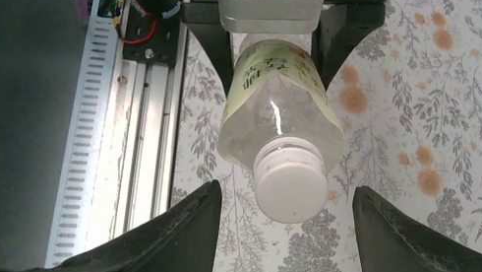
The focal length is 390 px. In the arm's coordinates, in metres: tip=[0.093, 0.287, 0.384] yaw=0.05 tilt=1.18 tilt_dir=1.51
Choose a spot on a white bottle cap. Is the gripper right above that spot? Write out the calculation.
White bottle cap: at (290, 186)
Spot straight below the gripper: (285, 194)
Offset right in the image ≈ 0.002 m
Offset up in the image ≈ 0.003 m
Image right, in the arm's axes = (cos(yaw), sin(yaw)) = (cos(0.05), sin(0.05)) = (0.999, 0.050)
Image up, in the arm's axes = (-sin(yaw), cos(yaw)) = (-0.050, 0.999)
Move = offset right × image right + offset up × image up = 0.002 × (0.999, 0.050) + 0.003 × (-0.050, 0.999) = (0.002, 0.003) m
New position = tip + move = (0.093, 0.287) + (0.002, 0.003) = (0.095, 0.290) m
Length of the move = √(0.002² + 0.003²) = 0.004 m
Lined up (within 0.02 m)? 0.004 < 0.02, so yes
